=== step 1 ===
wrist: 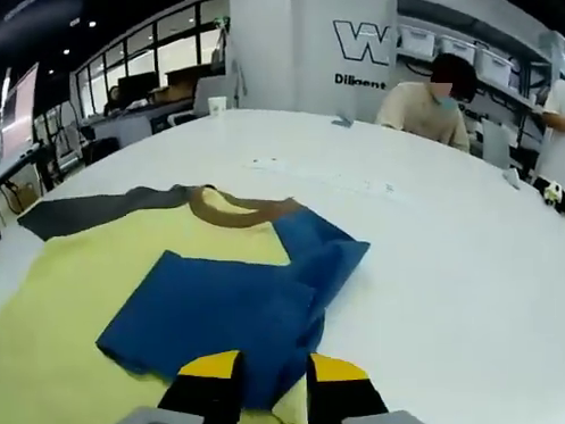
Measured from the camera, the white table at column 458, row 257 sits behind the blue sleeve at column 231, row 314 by 65 mm.
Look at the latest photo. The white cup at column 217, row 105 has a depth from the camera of 813 mm.
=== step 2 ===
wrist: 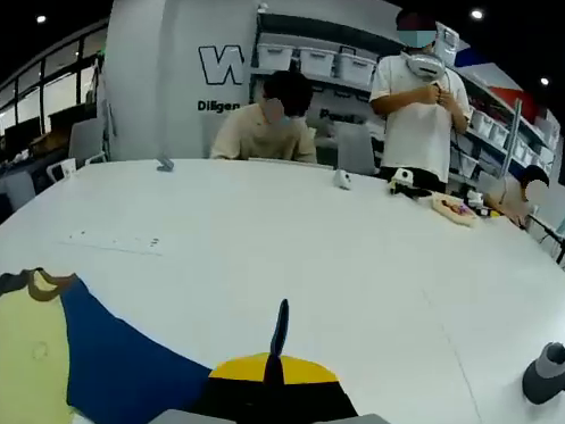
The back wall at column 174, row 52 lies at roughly 2014 mm from the camera.
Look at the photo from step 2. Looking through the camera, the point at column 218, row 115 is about 2402 mm away.
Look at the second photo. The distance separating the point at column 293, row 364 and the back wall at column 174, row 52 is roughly 2900 mm.
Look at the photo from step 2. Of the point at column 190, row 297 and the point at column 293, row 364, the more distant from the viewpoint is the point at column 190, row 297.
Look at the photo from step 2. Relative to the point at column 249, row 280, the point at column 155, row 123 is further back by 1783 mm.
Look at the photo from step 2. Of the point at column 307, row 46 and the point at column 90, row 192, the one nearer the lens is the point at column 90, row 192.
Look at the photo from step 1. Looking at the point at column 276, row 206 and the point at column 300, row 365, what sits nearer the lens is the point at column 300, row 365.
